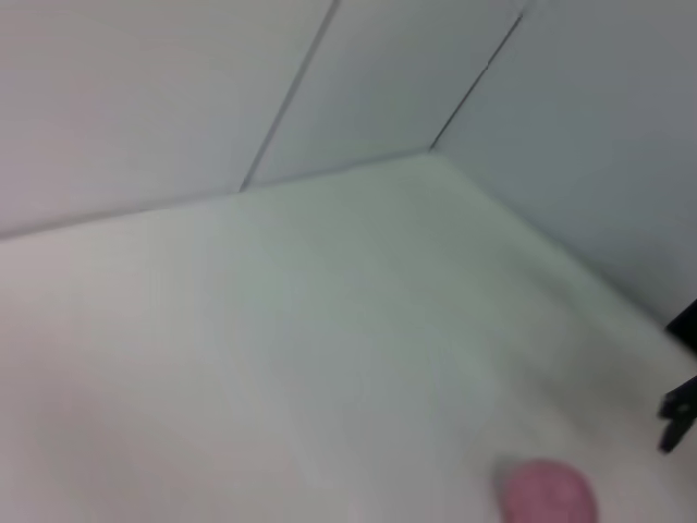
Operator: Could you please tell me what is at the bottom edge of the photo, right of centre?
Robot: It is a rounded pink object, partly cut off by the bottom edge of the photo.
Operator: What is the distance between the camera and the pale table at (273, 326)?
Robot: Approx. 49.2 centimetres
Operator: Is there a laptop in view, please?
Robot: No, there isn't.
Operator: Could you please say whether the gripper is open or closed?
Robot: The gripper appears to be open, with a gap between the dark tips at the right edge.
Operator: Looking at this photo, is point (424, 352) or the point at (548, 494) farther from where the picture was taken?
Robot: Point (424, 352)
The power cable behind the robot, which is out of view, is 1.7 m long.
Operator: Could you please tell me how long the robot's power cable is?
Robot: 1.7 m
